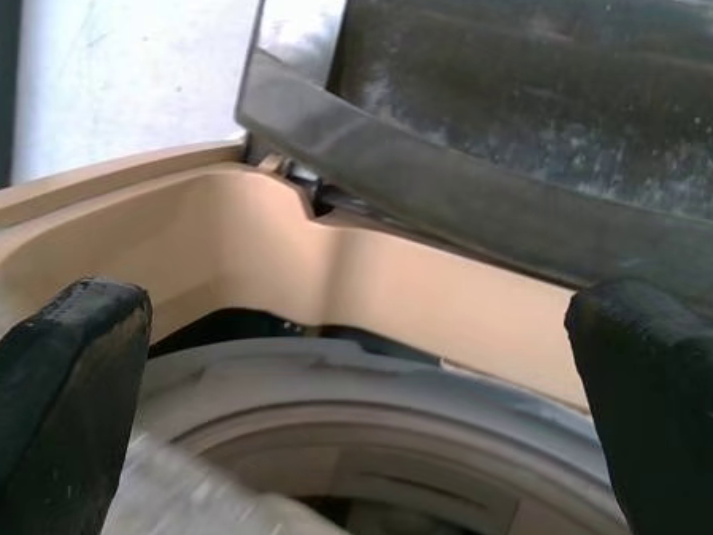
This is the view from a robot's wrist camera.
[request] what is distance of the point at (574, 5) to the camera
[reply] 35.8cm.
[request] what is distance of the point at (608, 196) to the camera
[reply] 36.1cm.
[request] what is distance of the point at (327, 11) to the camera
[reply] 39.5cm.
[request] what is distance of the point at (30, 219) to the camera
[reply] 27.0cm.
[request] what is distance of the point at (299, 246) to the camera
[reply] 41.3cm.
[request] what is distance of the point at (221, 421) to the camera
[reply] 38.3cm.
